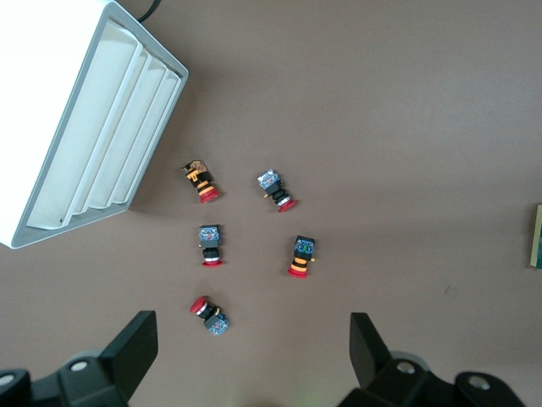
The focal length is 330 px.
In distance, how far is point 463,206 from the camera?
2.059 feet

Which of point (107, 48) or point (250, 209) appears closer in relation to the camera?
point (107, 48)

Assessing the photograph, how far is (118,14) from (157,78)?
166 mm

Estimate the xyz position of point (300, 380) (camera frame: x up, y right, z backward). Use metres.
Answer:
(-0.364, 0.056, -0.687)

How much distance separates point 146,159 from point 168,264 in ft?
0.686

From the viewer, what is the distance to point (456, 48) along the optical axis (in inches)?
22.98

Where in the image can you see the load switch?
[537, 238]

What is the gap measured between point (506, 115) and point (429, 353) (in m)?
0.489

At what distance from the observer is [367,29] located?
58.0 cm

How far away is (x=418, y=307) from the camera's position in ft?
2.164

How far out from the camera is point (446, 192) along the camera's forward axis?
2.047ft

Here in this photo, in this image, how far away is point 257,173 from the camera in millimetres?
621

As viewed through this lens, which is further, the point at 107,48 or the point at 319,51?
the point at 319,51

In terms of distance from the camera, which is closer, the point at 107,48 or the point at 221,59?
the point at 107,48

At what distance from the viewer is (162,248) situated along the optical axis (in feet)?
2.121

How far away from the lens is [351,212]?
0.631 m

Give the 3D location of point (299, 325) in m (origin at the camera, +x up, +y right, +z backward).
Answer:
(-0.240, 0.052, -0.668)

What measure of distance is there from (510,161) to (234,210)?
53.1 cm
